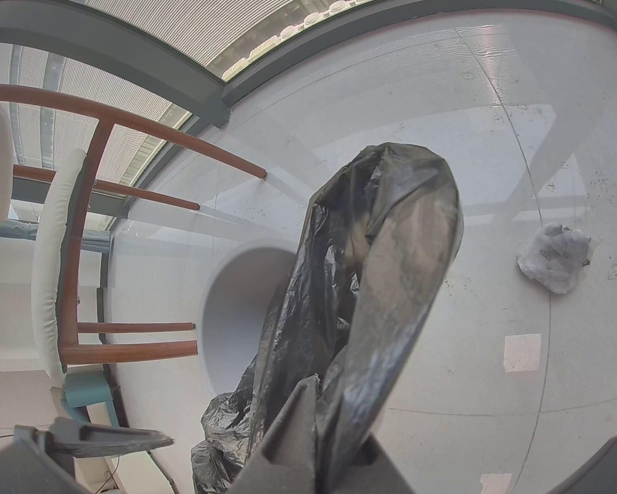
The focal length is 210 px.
Tell me how far into the scene the spot at pixel (176,118) sits, measured from the camera. Use cm. Number only.
86.2

What's the depth to the spot at pixel (261,216), in cm? Number only.
55.9

Please estimate how far the spot at pixel (176,118) lies from the spot at pixel (261,216). Use cm. Number only.
79.2

Could you check which is nearer to the camera, the spot at pixel (174,434) or the spot at pixel (240,338)?
spot at pixel (240,338)

Camera distance of the spot at pixel (495,388), in cm? Number only.
22.0

How far does the spot at pixel (181,190) lie from the point of view of this shot, in cm? Number only.
88.0

is the spot at pixel (176,394) further away than 30 centimetres from cam
Reply YES or NO.
YES

What distance is there between the spot at pixel (174,434) and the spot at pixel (495,388), in cm? Number only.
129.3

